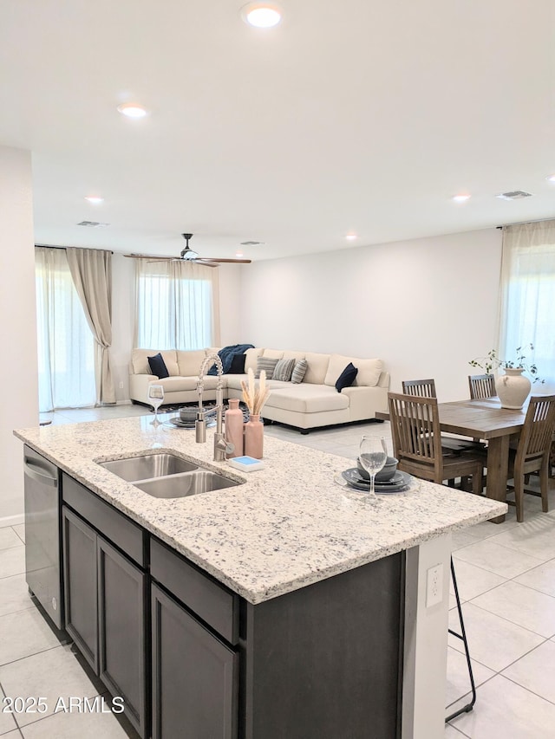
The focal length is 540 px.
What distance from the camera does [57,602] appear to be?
2432 millimetres

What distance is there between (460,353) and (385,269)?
1738 millimetres

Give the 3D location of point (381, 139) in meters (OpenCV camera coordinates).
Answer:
(0.65, -1.43, 3.35)

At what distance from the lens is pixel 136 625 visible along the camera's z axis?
1727 millimetres

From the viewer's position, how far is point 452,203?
16.8ft

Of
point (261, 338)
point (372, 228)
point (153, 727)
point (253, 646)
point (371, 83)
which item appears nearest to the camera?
point (253, 646)

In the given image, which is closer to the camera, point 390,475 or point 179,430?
point 390,475

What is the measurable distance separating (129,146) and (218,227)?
10.1 feet

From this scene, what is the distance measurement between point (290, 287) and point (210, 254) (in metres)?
1.50

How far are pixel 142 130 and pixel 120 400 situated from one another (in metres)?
6.58

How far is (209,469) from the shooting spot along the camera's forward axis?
2.20 metres

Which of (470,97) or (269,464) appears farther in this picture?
(470,97)

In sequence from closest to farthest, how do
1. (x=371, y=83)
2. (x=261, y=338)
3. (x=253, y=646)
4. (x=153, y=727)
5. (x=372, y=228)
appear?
(x=253, y=646) < (x=153, y=727) < (x=371, y=83) < (x=372, y=228) < (x=261, y=338)

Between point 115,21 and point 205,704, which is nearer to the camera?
point 205,704

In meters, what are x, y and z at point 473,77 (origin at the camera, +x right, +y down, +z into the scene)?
(0.92, -1.36, 2.53)

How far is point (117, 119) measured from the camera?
3066mm

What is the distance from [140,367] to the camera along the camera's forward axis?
29.8 ft

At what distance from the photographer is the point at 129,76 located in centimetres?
254

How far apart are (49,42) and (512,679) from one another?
3.29 m

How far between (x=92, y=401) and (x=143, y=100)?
6.80 meters

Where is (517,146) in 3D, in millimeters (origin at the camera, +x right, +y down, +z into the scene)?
(1533, -1425, 3463)

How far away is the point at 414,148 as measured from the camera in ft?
11.5

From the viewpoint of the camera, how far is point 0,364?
367cm
